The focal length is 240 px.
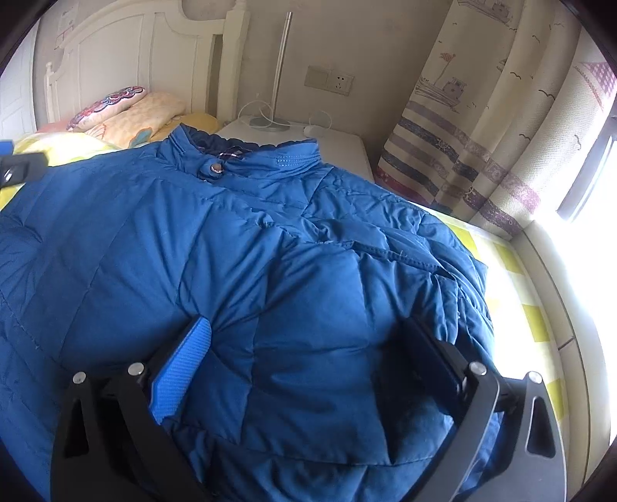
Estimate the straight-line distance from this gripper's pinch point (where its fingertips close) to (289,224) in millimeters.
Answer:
59

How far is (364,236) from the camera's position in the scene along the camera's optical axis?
0.156 m

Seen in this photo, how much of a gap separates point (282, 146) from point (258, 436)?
0.230 meters

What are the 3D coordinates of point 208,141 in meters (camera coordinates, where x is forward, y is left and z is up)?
(0.255, 0.124, 0.140)

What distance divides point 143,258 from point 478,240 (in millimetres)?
364

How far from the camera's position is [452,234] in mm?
210

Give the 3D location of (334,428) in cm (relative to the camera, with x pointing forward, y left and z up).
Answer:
(7.4, -1.0, -6.7)

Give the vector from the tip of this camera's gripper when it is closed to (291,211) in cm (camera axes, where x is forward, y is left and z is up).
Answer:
(5.5, 1.4, 7.0)

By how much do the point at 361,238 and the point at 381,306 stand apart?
5.7 centimetres

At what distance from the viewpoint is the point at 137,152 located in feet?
0.716

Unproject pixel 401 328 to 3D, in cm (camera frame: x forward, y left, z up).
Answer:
(10.5, -4.5, -3.6)

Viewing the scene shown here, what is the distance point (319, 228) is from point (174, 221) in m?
0.094

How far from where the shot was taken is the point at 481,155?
380mm

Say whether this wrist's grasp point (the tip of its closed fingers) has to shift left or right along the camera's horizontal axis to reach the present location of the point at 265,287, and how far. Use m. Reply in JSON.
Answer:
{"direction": "left", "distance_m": 0.022}

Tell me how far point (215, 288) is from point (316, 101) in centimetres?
90.5

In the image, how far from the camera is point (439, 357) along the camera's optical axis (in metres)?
0.075

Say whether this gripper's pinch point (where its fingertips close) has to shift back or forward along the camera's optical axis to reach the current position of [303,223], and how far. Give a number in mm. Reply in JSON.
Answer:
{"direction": "forward", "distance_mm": 23}

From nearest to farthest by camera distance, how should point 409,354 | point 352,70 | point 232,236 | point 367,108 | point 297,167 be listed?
1. point 409,354
2. point 232,236
3. point 297,167
4. point 352,70
5. point 367,108

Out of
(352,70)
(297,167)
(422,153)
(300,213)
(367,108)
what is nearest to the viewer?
(300,213)

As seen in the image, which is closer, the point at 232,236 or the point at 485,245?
the point at 232,236

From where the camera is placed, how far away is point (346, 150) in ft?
2.387

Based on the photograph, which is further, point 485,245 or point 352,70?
point 352,70

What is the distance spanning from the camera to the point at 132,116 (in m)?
0.549

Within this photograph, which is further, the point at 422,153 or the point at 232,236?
the point at 422,153

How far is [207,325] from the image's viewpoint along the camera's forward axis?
3.98 inches

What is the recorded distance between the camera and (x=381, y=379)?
0.090m

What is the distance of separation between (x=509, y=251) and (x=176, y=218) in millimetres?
426
